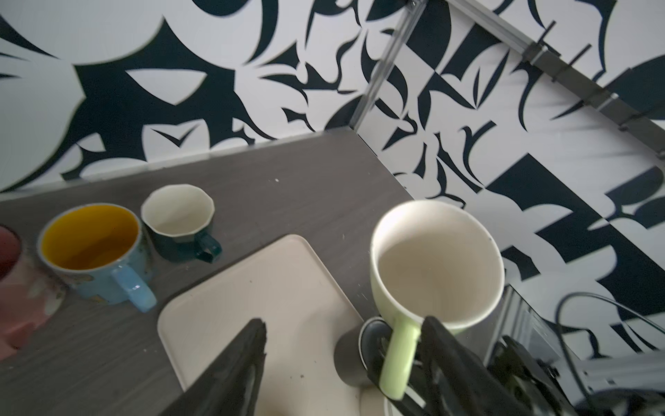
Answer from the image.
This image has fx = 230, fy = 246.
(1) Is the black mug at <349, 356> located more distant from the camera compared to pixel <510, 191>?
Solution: nope
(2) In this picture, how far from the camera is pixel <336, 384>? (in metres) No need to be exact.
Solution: Depth: 0.38 metres.
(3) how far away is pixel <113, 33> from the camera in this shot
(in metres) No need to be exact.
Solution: It's about 0.33 metres away.
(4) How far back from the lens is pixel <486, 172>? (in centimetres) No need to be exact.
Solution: The camera is 67 centimetres from pixel <486, 172>.
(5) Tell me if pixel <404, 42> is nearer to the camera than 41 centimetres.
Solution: nope
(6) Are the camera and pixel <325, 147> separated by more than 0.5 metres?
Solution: yep
